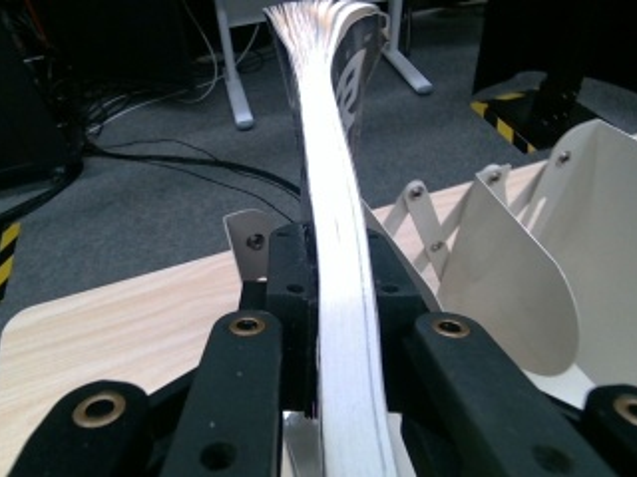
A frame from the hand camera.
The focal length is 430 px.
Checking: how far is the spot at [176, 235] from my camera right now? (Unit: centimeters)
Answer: 129.8 centimeters
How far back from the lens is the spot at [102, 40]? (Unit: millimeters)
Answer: 1629 millimeters
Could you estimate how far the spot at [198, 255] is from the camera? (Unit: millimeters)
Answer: 1239 millimeters
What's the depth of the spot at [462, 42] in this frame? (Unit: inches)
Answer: 83.8 inches
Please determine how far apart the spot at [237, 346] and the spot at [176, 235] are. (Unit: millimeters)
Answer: 1303 millimeters
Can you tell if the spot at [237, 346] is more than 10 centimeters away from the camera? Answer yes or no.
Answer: no
